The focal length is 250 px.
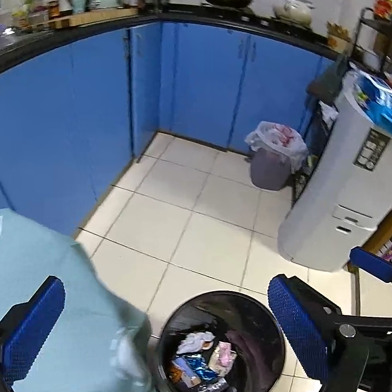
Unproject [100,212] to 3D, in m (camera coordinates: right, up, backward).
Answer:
(-0.430, -0.073, -1.070)

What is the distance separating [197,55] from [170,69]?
181mm

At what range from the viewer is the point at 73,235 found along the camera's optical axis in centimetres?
94.8

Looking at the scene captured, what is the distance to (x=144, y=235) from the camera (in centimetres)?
101.9

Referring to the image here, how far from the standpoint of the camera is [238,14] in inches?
43.36

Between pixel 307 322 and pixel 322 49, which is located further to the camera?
pixel 322 49

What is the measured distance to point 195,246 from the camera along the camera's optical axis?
1.020 m

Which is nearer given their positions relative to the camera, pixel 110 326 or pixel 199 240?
pixel 110 326

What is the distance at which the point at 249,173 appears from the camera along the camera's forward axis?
141.6cm

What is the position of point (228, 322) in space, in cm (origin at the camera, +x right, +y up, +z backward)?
(8.0, -28.2, -50.6)

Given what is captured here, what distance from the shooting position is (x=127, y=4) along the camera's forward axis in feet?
3.689

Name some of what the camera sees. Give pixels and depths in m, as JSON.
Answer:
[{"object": "tabletop", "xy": [14, 267], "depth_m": 0.243}, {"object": "black bin", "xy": [263, 315], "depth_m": 0.404}]

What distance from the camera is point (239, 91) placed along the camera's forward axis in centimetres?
123.6

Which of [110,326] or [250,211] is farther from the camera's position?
[250,211]

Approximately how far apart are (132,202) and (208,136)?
2.129ft

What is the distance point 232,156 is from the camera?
151.3 centimetres

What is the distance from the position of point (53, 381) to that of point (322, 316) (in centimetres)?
24.9

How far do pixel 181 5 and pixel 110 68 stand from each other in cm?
102.3
